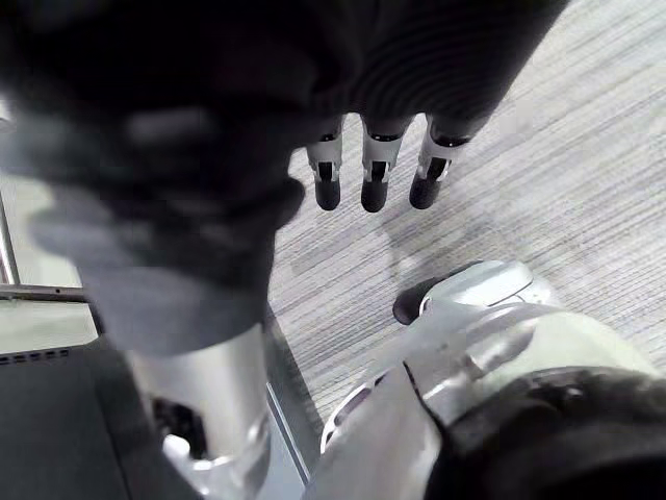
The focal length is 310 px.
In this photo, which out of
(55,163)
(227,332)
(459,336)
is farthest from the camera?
(459,336)

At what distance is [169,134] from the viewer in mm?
61

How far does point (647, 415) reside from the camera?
8.3 cm

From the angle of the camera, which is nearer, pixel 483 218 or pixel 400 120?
pixel 400 120

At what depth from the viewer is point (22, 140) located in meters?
0.061

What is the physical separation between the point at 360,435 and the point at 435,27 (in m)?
0.132

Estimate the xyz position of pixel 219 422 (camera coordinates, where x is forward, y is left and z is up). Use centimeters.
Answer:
(9.6, 3.2, -4.9)

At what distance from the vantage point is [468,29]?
7.3cm

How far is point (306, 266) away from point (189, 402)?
0.527 metres

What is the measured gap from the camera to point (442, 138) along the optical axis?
0.152 meters

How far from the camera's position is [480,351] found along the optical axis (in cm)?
13.3

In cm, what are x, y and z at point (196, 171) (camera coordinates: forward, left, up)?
(6.6, 2.7, 1.9)

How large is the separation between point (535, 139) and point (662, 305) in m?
0.327

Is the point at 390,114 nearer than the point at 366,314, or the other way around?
the point at 390,114

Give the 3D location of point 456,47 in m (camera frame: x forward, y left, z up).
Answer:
(0.077, -0.032, 0.052)

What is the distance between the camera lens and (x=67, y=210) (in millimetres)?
72

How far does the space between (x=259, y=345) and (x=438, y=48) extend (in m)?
0.093

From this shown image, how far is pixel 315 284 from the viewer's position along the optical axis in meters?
0.610

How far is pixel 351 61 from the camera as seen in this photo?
0.221 feet

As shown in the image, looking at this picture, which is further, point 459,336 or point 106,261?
point 459,336

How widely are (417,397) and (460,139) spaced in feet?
0.382

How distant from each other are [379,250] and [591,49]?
0.492 m

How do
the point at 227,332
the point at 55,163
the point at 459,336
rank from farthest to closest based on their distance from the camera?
the point at 459,336
the point at 227,332
the point at 55,163
